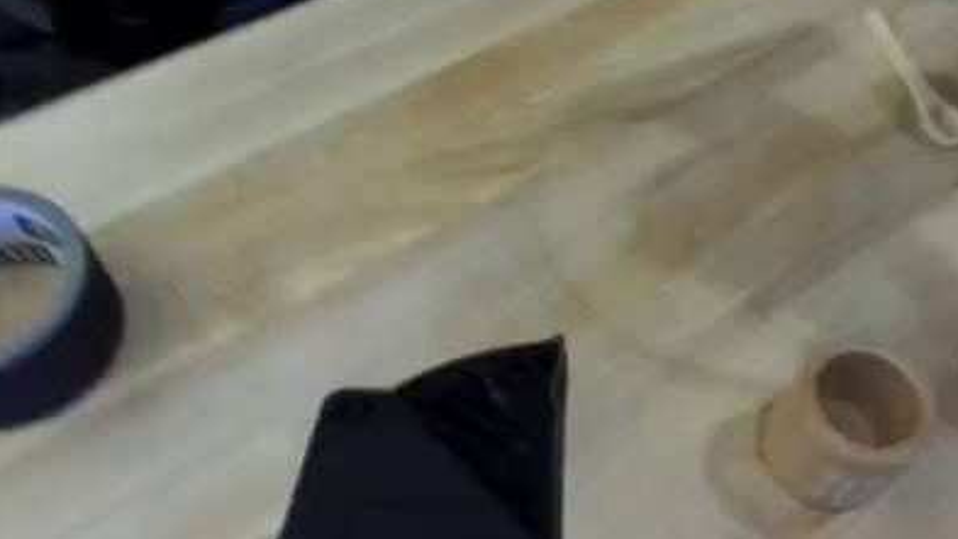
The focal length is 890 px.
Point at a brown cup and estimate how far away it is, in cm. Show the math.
Position in the image: (847, 471)
Endpoints: (790, 491), (901, 364)
Apparent size = √((901 − 790)² + (491 − 364)²) = 169 px
Real size ≈ 7.2 cm
Distance = focal length × real size ÷ apparent size = 890 × 7.2 ÷ 169 = 37.9 cm
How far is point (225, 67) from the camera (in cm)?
49.6
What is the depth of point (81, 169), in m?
0.452
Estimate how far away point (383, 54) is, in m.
0.514
